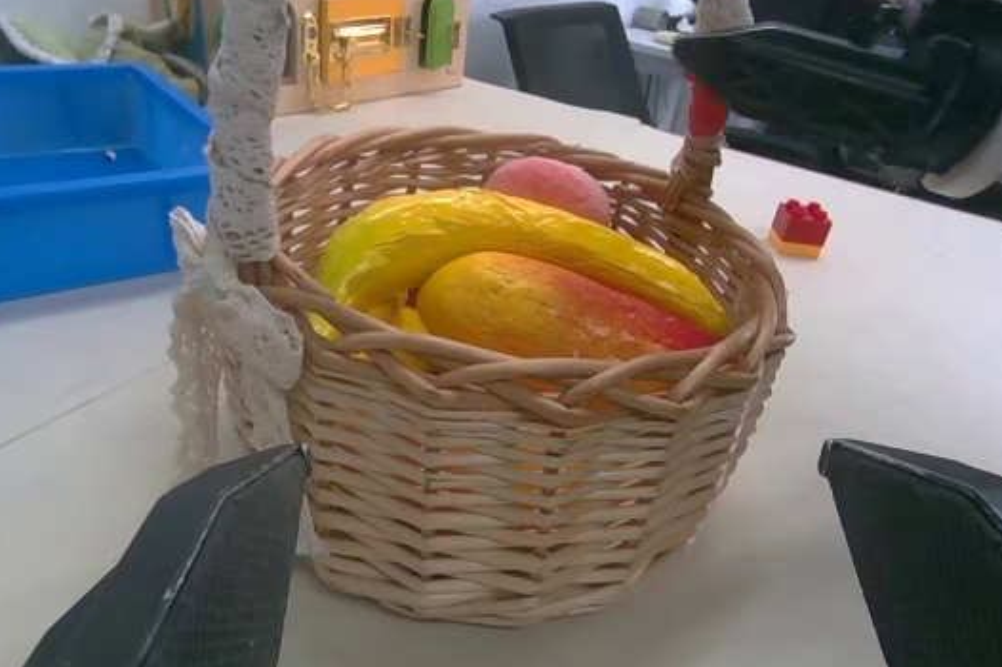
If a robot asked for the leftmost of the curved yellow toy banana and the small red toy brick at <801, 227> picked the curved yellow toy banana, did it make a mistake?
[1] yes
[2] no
2
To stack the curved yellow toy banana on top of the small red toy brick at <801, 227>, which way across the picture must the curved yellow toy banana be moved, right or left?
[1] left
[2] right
2
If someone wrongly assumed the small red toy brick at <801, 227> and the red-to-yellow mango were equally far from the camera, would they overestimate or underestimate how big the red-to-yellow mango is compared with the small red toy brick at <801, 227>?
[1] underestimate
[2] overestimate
2
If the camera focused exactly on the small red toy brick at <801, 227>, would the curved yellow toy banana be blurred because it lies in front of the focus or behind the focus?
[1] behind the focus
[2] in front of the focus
2
